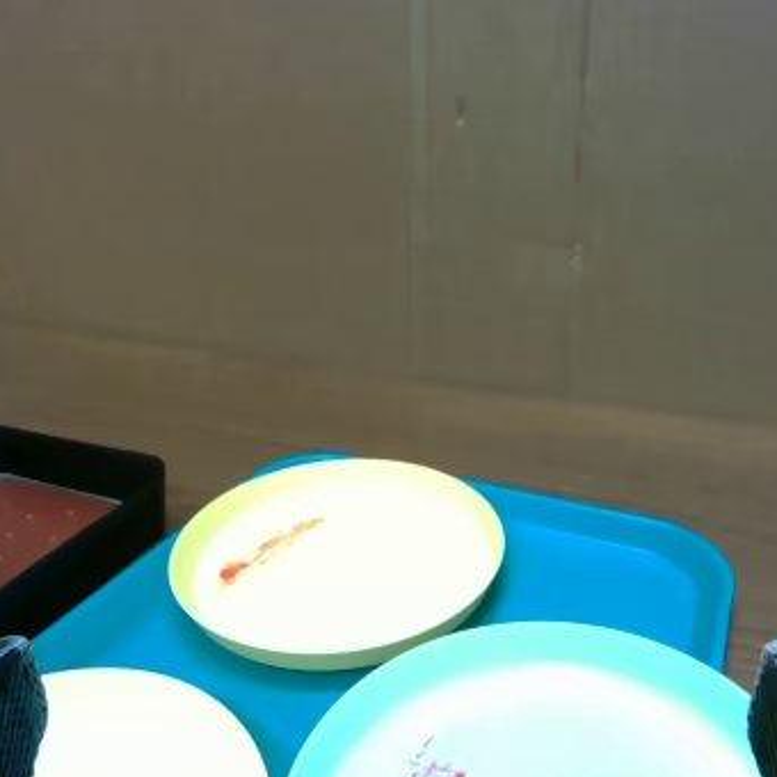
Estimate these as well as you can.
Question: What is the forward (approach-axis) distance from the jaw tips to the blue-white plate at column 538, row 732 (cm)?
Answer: About 14.9cm, forward only.

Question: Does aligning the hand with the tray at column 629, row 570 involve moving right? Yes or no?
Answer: yes

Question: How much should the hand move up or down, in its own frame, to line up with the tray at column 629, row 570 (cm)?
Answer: You'd move 17.8cm down.

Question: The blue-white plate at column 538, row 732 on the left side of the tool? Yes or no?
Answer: no

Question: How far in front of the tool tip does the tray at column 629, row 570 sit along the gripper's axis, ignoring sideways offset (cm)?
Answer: Approximately 26.2cm.

